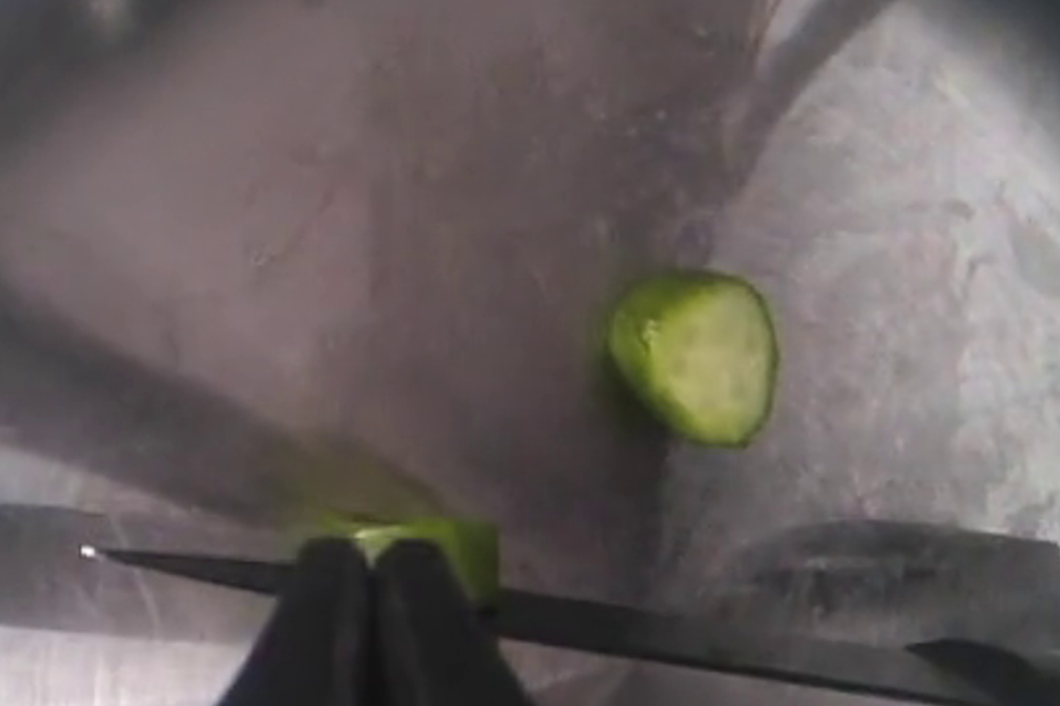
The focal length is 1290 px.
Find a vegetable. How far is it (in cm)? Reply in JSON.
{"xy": [693, 347], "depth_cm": 17.2}
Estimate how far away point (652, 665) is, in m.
0.183
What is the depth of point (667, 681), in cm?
18.4
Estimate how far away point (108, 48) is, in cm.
15.1
